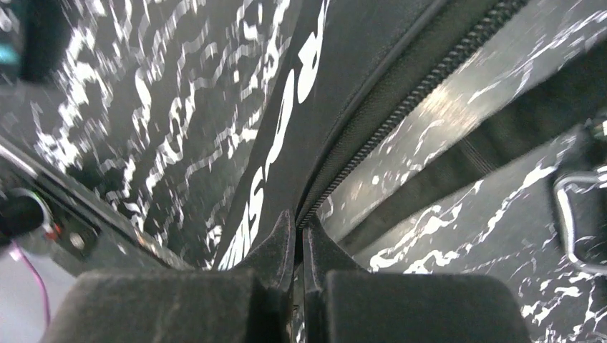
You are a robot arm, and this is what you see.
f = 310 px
The point at (547, 287) is how far from the camera (meters)? Round it. Answer in JSON.
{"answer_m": 0.33}
Range to the point at (543, 281) (meters)? Round it. Answer in JSON.
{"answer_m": 0.33}
Okay, the point at (470, 121) versus the point at (91, 193): which one's closer to the camera? Answer in JSON.
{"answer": "point at (470, 121)"}
i need the depth for the point at (367, 243)
Measure in meters. Round it. Answer in JSON.
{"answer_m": 0.36}
Camera-to-point at (566, 127) range (meters)? Round it. Answer in JSON.
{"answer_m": 0.28}
Say the depth of the point at (338, 199). Measure in meters. Round it. Answer in JSON.
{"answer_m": 0.35}
